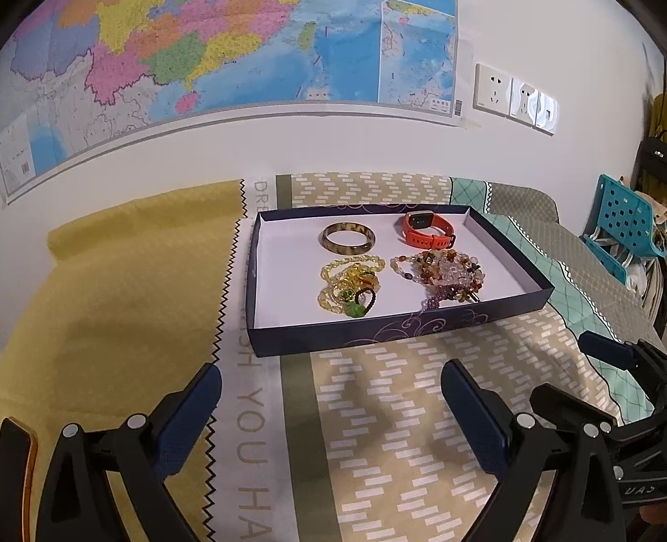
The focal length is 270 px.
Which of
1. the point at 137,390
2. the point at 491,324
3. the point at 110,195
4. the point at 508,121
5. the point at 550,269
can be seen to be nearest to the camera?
the point at 137,390

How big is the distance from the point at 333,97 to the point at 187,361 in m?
0.376

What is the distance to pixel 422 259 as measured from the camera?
0.895ft

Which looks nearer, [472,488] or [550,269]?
[472,488]

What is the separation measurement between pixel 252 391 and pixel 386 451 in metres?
0.098

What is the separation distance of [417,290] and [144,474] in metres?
0.251

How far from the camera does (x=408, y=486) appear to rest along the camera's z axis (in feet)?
0.385

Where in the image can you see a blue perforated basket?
(625, 222)

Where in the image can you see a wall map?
(196,72)

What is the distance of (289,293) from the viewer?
24.6 centimetres

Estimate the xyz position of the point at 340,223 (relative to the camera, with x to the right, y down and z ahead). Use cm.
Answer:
(0.9, -5.9, 33.4)

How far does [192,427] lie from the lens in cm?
7.4

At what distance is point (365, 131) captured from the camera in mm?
377

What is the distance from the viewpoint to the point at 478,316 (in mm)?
209

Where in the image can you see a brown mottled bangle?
(349, 239)

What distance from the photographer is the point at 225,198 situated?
0.371 meters

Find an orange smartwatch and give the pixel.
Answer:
[428,231]

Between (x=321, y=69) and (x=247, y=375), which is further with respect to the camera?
(x=321, y=69)

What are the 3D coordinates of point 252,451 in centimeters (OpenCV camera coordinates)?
(-4.9, 10.9, 13.3)

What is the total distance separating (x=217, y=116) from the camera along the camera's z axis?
1.046 feet

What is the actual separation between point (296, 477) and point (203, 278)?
21.2 cm

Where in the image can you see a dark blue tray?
(373,335)
